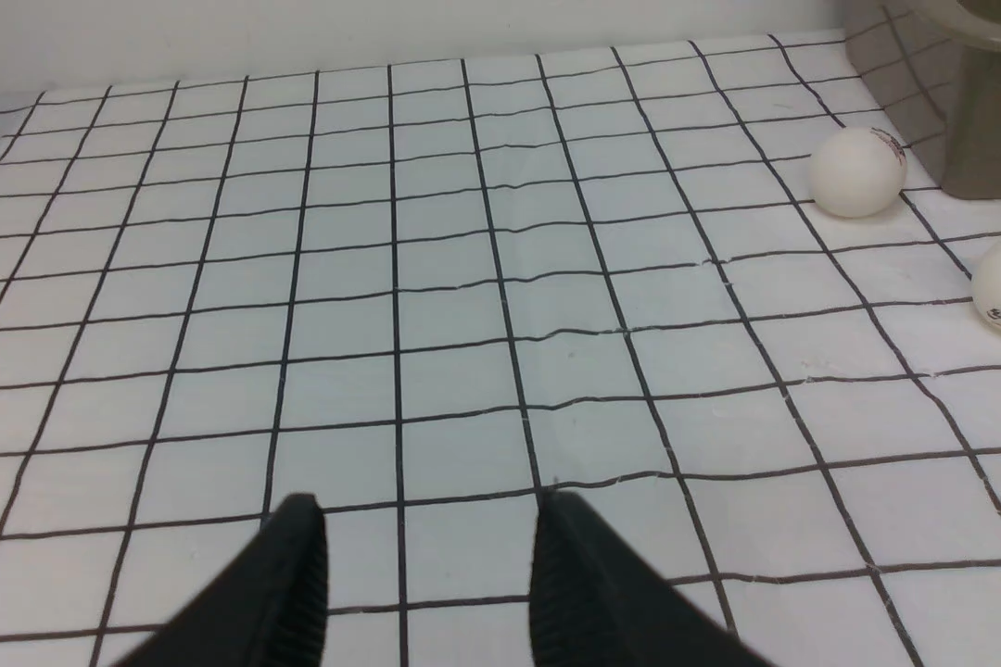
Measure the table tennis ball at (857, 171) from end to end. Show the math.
Physical span ≈ 3.9 cm
Opposite edges: (857, 127), (857, 217)
Span in the image = 217 - 127 = 90 px
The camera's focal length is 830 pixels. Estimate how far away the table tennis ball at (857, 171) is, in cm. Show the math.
Depth = focal length · physical span / span in the image = 830 · 3.9 / 90 = 36.0 cm
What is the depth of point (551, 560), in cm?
10.2
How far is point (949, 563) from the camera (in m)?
0.256
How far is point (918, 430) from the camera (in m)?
0.294
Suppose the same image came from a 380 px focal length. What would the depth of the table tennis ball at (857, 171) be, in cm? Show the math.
Depth = focal length · physical span / span in the image = 380 · 3.9 / 90 = 16.5 cm
